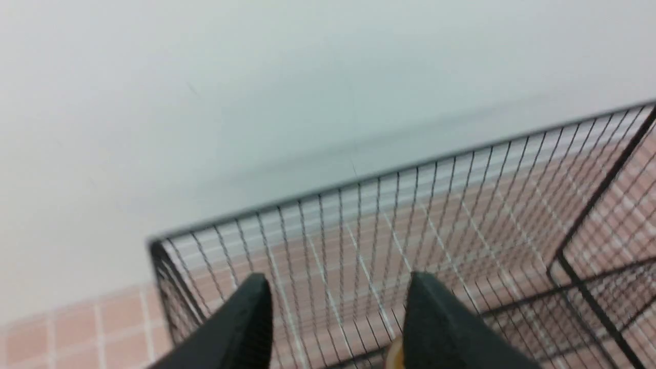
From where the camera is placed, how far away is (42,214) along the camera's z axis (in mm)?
389

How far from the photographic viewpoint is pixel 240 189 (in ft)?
1.465

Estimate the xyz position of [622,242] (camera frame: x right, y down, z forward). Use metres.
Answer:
(0.332, 0.059, 0.530)

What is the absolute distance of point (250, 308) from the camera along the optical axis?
0.094 metres

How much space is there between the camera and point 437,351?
89 millimetres

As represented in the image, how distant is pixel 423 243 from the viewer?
526 millimetres

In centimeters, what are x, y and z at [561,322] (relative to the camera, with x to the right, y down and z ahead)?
(23.4, 13.4, 47.1)

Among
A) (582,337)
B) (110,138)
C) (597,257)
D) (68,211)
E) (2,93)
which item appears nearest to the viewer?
(2,93)

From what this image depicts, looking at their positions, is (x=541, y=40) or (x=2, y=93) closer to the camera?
(x=2, y=93)

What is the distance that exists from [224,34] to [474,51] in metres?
0.215

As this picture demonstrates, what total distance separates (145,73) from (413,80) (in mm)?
217

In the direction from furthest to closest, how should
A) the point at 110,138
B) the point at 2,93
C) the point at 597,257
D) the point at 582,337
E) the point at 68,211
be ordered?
the point at 597,257 > the point at 582,337 > the point at 68,211 > the point at 110,138 > the point at 2,93

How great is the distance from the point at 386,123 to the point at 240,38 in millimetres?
169

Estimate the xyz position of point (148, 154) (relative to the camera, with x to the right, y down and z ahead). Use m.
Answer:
(-0.147, -0.029, 0.375)

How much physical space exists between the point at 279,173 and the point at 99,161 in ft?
0.506

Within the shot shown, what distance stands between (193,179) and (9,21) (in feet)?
0.607

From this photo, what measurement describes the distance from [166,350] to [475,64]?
0.403 m

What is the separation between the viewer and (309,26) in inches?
12.91

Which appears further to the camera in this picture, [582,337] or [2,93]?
[582,337]

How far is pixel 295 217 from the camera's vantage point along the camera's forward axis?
50.6cm

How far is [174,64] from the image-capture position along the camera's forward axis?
1.041ft

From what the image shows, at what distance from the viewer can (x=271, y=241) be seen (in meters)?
0.530
